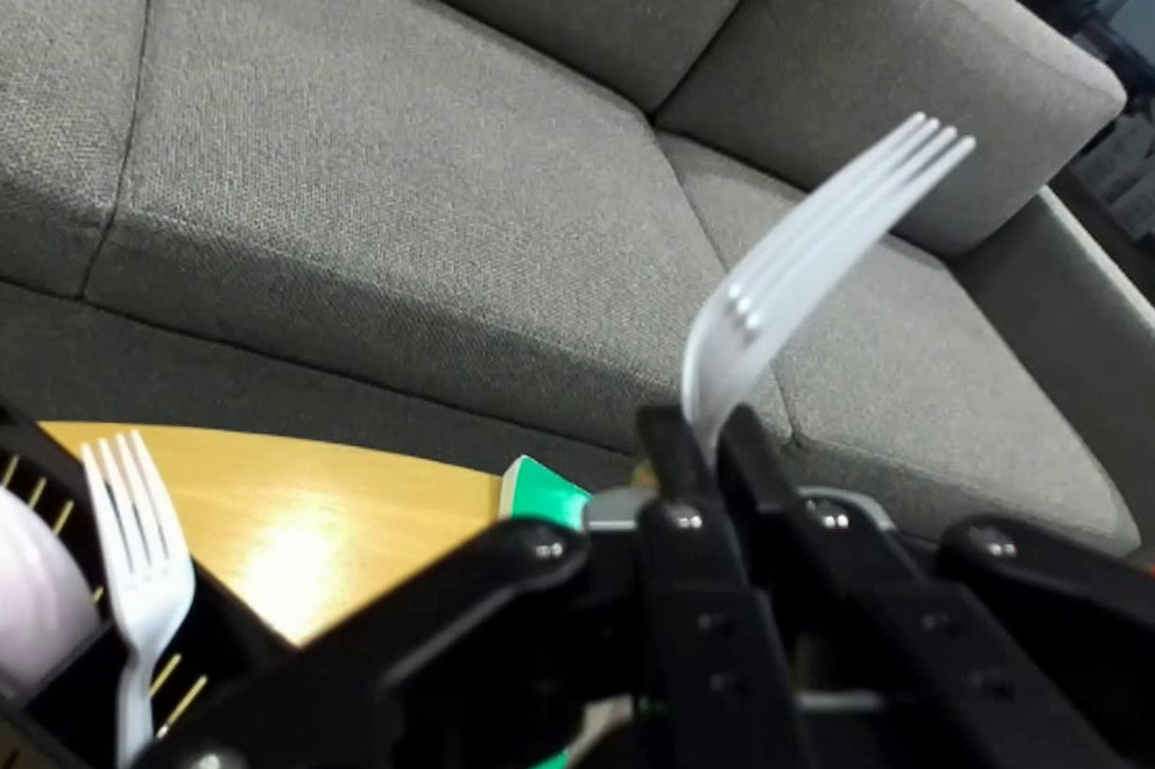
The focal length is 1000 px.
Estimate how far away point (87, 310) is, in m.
0.742
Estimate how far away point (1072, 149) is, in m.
1.507
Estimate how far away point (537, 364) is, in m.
0.862
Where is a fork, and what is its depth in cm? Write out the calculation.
Position in the image: (149, 567)
Edges: (112, 613), (190, 604)
Span in the image = √((190 − 112)² + (613 − 604)²) = 79 px
Physical span ≈ 2.0 cm
Distance from the camera = focal length × physical span ÷ span in the image = 1000 × 2.0 ÷ 79 = 25.3 cm
